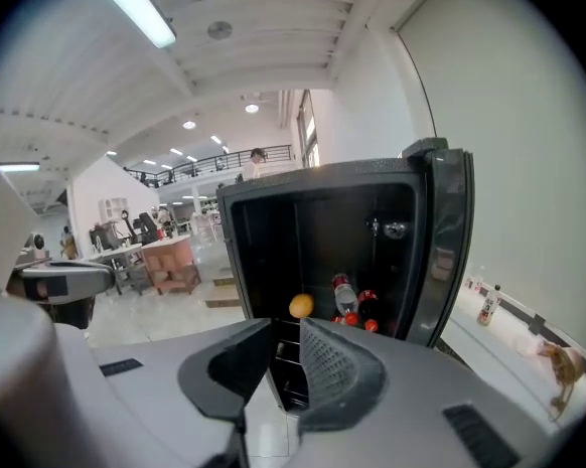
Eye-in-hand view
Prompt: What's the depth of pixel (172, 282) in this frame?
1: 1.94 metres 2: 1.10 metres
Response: 1: 1.94 metres

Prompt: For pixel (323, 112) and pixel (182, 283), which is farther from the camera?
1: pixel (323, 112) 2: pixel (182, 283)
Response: 1: pixel (323, 112)

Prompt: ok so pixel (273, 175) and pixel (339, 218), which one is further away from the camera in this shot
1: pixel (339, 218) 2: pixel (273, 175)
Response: 1: pixel (339, 218)

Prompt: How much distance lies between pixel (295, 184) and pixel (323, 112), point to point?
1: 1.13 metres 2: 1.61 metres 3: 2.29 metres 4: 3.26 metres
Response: 4: 3.26 metres

